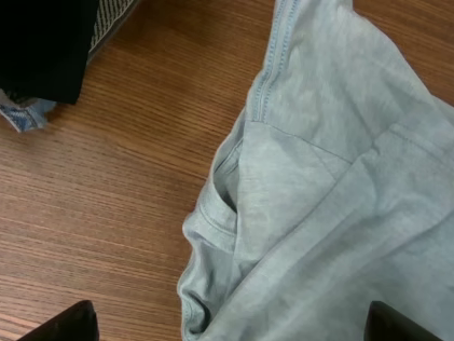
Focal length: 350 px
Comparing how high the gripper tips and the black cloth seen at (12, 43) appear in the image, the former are lower.
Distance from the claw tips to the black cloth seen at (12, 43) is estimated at 0.11 m.
